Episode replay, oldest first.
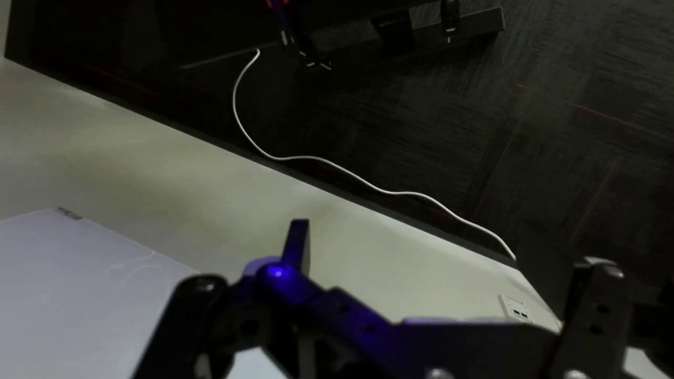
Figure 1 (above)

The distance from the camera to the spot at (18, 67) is 1.34 m.
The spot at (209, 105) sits 1.39 m from the camera.
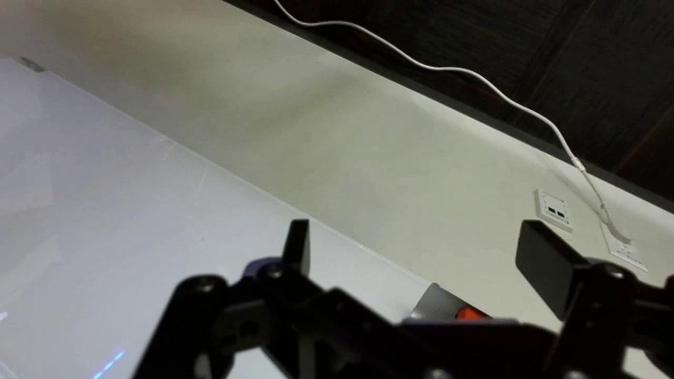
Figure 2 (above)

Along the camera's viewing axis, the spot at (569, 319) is 0.09 m out.
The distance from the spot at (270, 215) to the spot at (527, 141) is 0.84 m.
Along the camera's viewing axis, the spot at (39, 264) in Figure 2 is 0.35 m out.
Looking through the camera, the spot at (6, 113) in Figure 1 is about 0.93 m away.
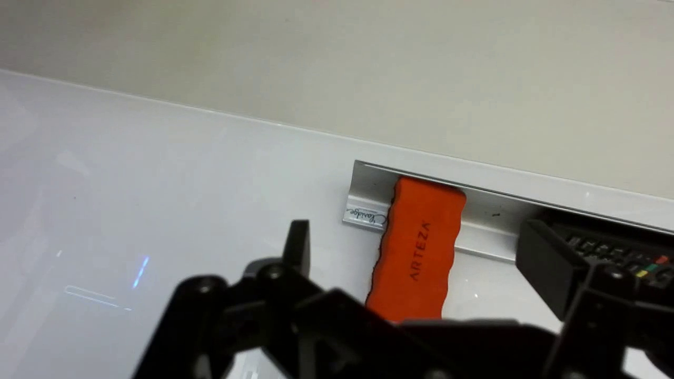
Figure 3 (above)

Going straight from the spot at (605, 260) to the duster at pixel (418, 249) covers 0.15 m.
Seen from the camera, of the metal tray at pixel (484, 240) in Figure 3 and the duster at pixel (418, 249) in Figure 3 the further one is the metal tray.
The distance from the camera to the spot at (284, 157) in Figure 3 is 0.39 m.
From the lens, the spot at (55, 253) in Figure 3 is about 0.33 m away.
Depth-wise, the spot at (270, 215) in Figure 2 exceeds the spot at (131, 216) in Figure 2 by 0.08 m.
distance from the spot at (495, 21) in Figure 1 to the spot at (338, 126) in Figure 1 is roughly 0.56 m
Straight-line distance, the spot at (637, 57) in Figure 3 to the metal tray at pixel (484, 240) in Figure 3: 0.35 m.
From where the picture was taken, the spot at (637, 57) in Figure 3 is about 0.48 m away.
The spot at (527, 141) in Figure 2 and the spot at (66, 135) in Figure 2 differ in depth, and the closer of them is the spot at (66, 135) in Figure 2.
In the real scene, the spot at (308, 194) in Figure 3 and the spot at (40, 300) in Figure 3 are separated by 0.24 m, point to point.
